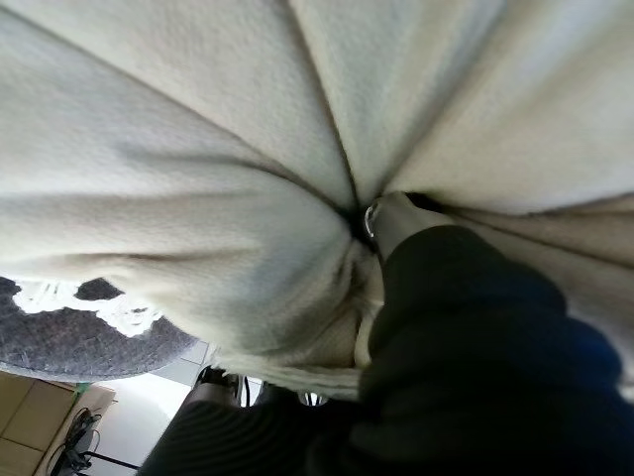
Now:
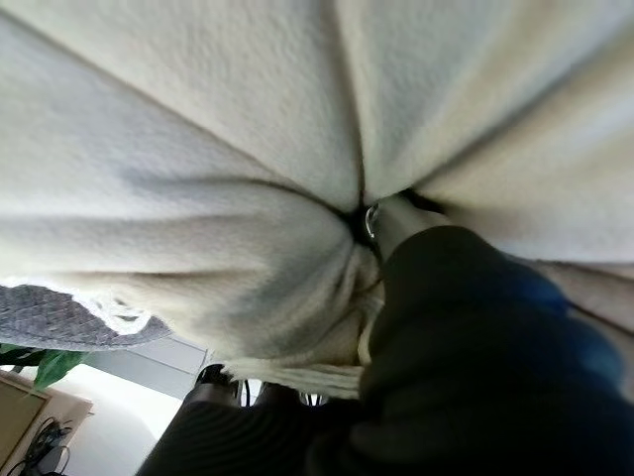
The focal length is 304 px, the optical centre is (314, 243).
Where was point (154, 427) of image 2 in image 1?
[170, 411]
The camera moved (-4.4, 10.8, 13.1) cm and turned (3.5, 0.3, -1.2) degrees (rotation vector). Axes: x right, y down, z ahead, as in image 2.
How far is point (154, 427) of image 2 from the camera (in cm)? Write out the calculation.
Match in image 1: (170, 411)
Lens distortion: small
Corrected for the turn = (170, 411) rotated by (-3.5, -0.3, 1.2) degrees = (159, 433)
Shift in y = 433 - 427 = 6 px, too small to triangulate
Depth ≈ 123.9 cm
